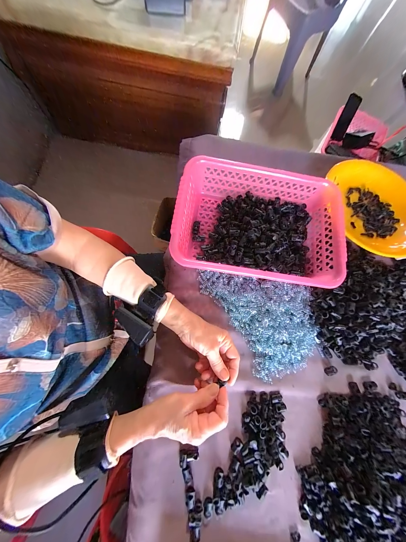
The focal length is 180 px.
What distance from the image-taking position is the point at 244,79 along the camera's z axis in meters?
1.016

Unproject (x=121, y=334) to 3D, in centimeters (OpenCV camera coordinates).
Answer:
(-17.0, 13.3, 36.8)

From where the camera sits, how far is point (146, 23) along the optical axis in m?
0.520

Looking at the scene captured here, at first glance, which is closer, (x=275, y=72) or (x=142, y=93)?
(x=142, y=93)

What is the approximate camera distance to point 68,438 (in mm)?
239

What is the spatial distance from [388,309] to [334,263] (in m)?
0.125

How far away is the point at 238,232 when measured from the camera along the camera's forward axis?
0.335m

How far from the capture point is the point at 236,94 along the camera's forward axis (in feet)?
3.765

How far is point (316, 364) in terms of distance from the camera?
335mm

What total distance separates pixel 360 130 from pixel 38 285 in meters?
1.183

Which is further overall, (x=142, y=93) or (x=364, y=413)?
(x=142, y=93)

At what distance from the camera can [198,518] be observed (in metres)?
0.267

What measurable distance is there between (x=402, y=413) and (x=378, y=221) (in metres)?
0.393

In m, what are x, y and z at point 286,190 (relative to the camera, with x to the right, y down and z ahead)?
(0.177, -0.170, 0.372)

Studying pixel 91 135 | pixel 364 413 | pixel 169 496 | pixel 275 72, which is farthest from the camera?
pixel 275 72

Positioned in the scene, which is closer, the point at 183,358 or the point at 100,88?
the point at 183,358

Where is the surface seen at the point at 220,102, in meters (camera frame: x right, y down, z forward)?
(0.072, -0.691, 0.721)

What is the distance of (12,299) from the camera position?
0.566ft

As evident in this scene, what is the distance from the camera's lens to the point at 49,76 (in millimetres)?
688

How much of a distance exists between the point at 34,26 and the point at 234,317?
1083 millimetres

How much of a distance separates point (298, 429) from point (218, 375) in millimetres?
189

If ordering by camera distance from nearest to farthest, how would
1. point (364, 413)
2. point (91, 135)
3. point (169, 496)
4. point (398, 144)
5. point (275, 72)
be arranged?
point (169, 496) → point (364, 413) → point (398, 144) → point (91, 135) → point (275, 72)

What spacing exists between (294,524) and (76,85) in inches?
54.43
